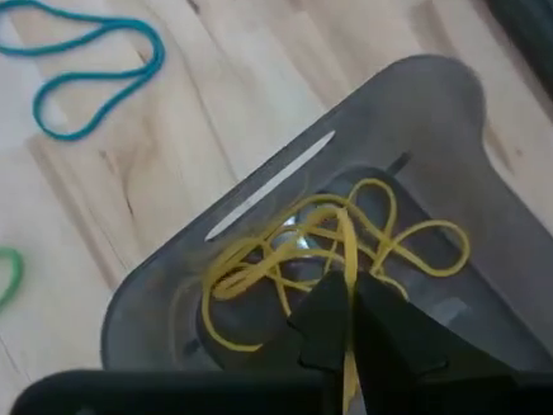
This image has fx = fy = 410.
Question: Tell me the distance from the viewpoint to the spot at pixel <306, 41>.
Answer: ~21.7 cm.

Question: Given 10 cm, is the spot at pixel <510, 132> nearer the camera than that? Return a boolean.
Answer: False

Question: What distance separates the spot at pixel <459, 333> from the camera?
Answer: ~19.2 cm.

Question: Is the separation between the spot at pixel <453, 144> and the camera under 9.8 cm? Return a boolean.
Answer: False

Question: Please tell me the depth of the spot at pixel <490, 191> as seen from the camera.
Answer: ~20.7 cm.

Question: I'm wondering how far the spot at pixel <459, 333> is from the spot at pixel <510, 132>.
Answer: ~11.1 cm.

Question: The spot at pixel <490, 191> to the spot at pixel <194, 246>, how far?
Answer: ~15.2 cm.

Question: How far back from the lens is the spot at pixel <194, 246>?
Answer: ~19.3 cm.

